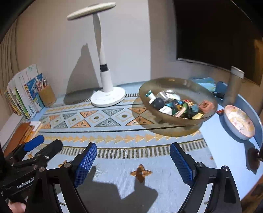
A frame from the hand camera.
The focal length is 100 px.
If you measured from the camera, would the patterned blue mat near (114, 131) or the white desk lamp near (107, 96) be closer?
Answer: That's the patterned blue mat.
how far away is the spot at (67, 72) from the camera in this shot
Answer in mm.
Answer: The depth is 442 mm.
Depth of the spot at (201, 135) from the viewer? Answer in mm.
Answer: About 240 mm from the camera.
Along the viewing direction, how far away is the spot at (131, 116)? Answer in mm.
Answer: The camera is 333 mm from the spot at (131, 116).
